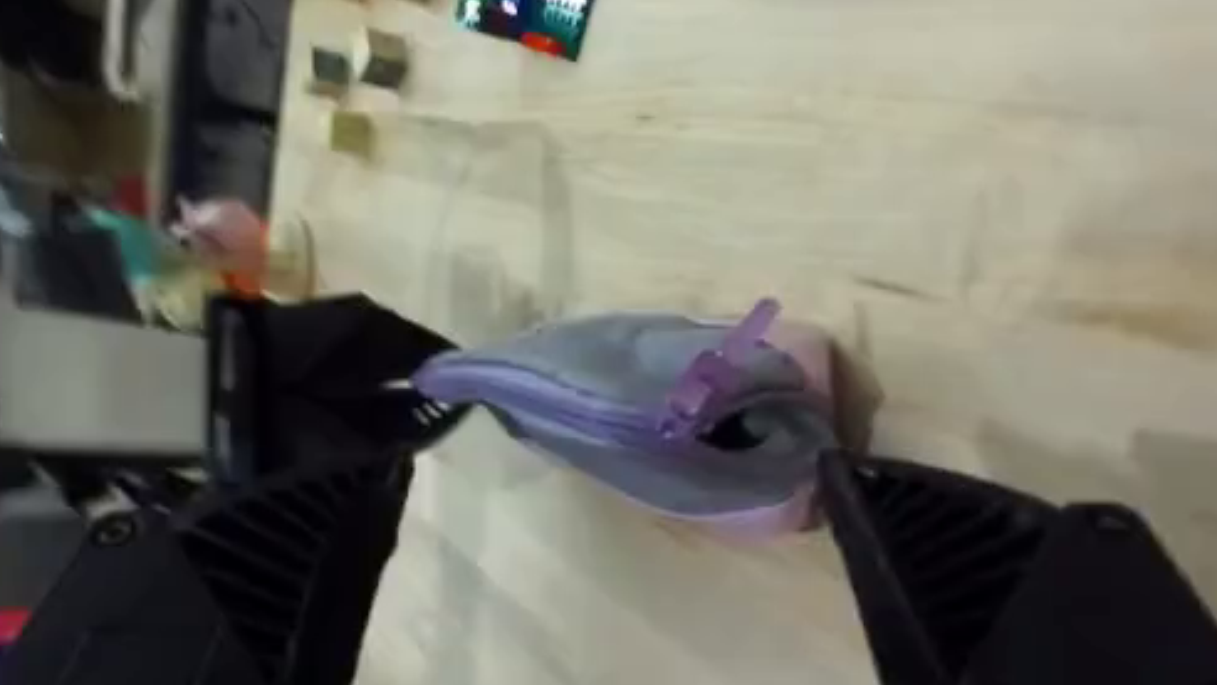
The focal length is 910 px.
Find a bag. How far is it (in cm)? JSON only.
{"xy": [671, 401], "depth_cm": 30.0}
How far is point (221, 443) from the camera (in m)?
0.42
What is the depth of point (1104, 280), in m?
0.27
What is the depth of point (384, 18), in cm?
72.8
